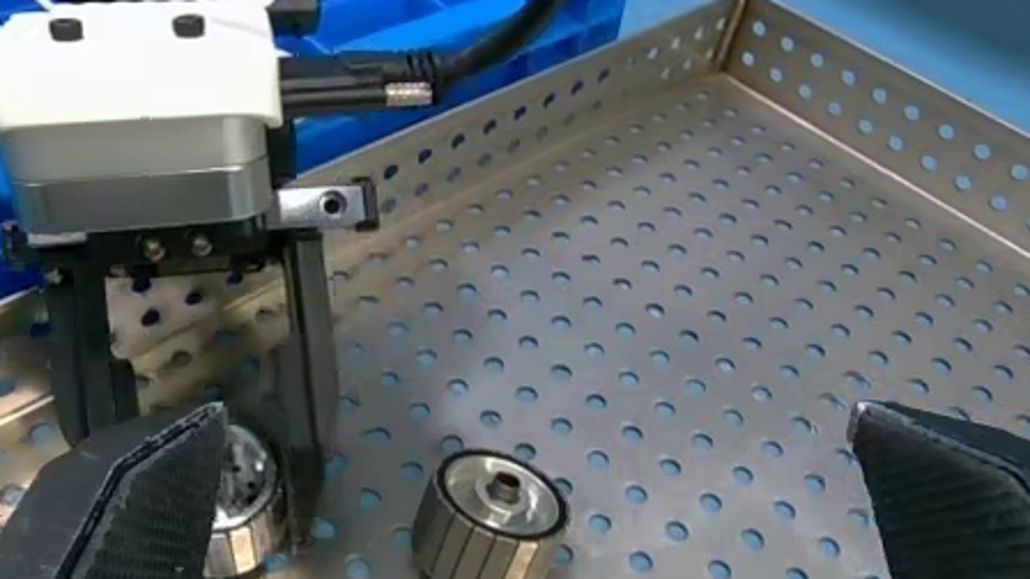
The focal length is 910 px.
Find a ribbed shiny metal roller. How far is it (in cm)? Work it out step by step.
Location: (493, 515)
Edges: (421, 502), (554, 555)
Size in the image = √((554 − 421)² + (555 − 502)²) = 143 px
True size ≈ 3.4 cm
Distance from the camera = focal length × true size ÷ size in the image = 910 × 3.4 ÷ 143 = 21.6 cm
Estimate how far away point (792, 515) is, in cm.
25.1
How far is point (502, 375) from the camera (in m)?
0.279
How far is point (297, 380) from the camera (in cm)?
21.3
